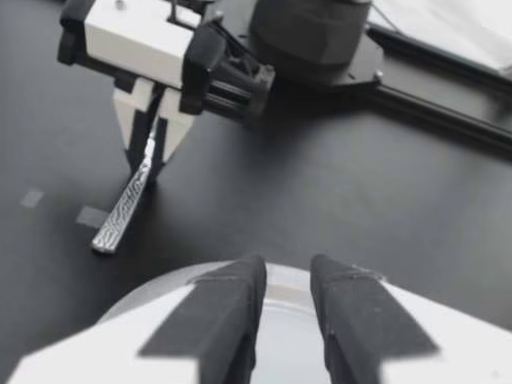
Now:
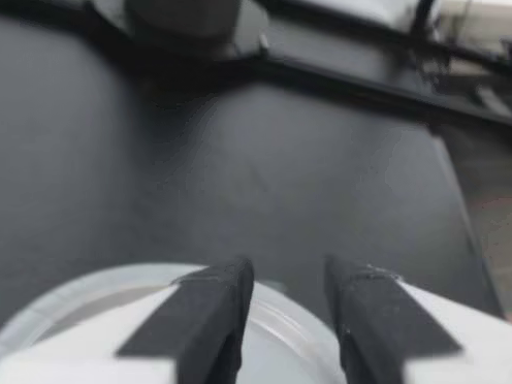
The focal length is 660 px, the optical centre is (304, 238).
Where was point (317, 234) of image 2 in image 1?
[418, 258]
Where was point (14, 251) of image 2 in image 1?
[128, 233]
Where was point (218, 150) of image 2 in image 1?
[326, 167]
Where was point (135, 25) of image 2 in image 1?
[257, 44]
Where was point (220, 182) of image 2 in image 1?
[326, 196]
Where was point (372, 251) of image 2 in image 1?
[472, 282]
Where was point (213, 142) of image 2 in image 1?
[321, 159]
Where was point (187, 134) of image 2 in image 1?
[297, 149]
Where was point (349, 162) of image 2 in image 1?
[453, 195]
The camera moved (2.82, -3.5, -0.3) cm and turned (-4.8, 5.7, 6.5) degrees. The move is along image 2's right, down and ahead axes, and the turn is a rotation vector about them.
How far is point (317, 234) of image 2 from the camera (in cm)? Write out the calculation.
Match in image 1: (418, 258)
Lens distortion: small
Without the rotation = (418, 258) rotated by (4.8, -5.7, -6.5) degrees = (350, 194)
Parallax in y = 194 - 234 = -40 px
Pixels from centre = 194 - 238 = -44 px
Depth = (focal length · move down - pixels from centre · move ahead) / parallax = (660 · (-3.5) - (-44) · (-0.3)) / (-40) = (-2310 - 13.2) / (-40) = -2323.2 / (-40) = 58.1 cm
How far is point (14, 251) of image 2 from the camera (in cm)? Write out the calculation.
Match in image 1: (128, 233)
Lens distortion: small
Without the rotation = (128, 233) rotated by (4.8, -5.7, -6.5) degrees = (52, 201)
Parallax in y = 201 - 251 = -50 px
Pixels from centre = 201 - 238 = -37 px
Depth = (focal length · move down - pixels from centre · move ahead) / parallax = (660 · (-3.5) - (-37) · (-0.3)) / (-50) = (-2310 - 11.1) / (-50) = -2321.1 / (-50) = 46.4 cm
